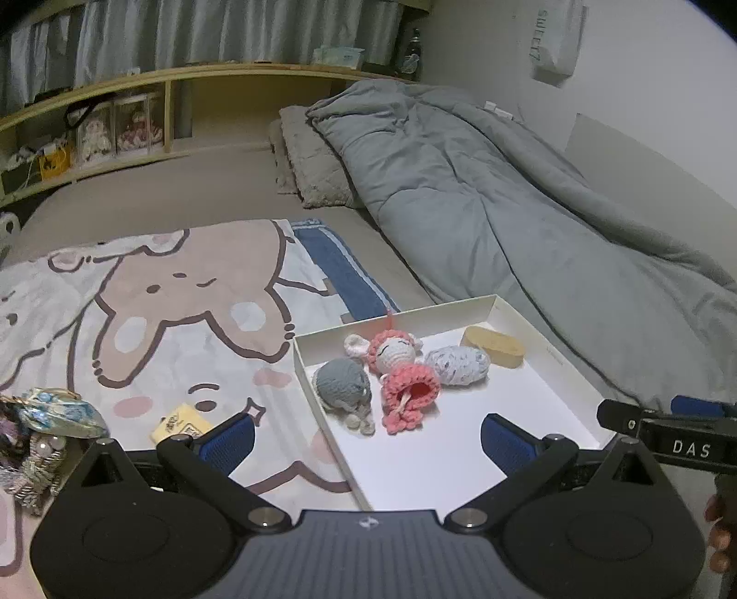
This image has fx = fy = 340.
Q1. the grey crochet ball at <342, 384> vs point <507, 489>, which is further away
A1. grey crochet ball at <342, 384>

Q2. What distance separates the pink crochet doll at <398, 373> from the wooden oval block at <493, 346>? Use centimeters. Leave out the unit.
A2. 17.1

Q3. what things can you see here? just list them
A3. open box, crochet items, cartoon bedspread, grey duvet, pillows, shelf, gripper

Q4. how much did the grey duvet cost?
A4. can't tell from the photo

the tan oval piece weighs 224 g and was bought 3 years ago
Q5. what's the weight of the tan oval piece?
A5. it weighs 224 g.

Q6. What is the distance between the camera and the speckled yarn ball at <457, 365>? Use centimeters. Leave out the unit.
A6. 38.2

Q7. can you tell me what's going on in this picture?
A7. a black gripper with blue pads is held over a bed, facing an open white box with some crocheted things and a tan oval piece in it.

